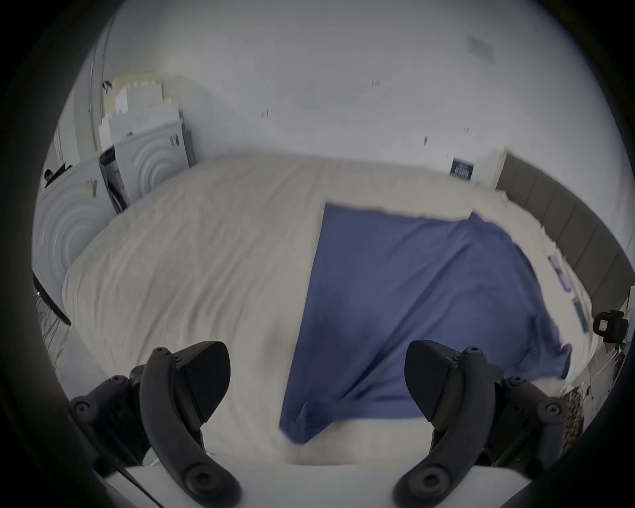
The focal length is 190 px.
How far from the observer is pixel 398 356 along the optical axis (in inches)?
8.45

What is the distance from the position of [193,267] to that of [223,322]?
149 millimetres

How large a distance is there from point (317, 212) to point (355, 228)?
108mm

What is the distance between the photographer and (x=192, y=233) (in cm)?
39.2

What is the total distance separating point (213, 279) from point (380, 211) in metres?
0.43

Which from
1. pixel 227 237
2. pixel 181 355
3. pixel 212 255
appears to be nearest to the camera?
pixel 181 355

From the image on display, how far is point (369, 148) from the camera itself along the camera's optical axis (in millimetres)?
973

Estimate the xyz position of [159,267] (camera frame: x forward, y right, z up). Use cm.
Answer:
(30.7, -34.0, -2.8)

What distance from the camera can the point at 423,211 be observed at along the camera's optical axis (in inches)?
19.94

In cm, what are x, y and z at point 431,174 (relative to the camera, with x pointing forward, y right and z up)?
(88.5, 65.1, 45.7)

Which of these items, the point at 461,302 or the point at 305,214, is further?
the point at 305,214

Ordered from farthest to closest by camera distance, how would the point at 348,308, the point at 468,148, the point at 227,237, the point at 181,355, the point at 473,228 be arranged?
the point at 468,148 → the point at 473,228 → the point at 227,237 → the point at 348,308 → the point at 181,355

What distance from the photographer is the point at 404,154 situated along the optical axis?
956 millimetres

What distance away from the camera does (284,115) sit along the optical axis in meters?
0.91

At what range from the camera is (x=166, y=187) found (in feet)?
2.19

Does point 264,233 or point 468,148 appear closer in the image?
point 264,233

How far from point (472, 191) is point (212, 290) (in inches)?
46.90

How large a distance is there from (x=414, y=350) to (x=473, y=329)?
267mm

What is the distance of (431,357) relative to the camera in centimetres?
6.8

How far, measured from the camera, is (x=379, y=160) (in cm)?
100.8

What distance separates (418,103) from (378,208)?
0.87 meters

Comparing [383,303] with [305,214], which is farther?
[305,214]

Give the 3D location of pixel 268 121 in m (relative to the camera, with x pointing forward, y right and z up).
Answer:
(0.940, -0.304, 0.816)
